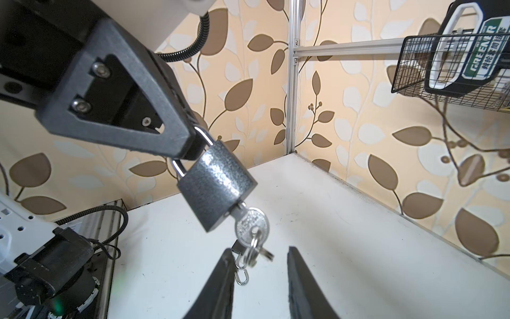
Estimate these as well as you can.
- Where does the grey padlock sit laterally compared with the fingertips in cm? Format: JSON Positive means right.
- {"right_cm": -2.0}
